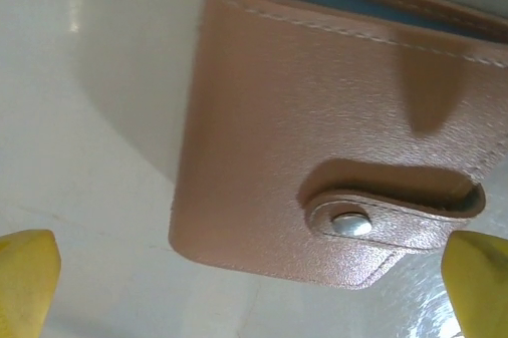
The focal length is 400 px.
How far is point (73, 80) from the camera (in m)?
0.123
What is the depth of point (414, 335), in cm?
18.6
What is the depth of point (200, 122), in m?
0.093
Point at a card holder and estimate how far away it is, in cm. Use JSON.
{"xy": [358, 100], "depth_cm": 7.9}
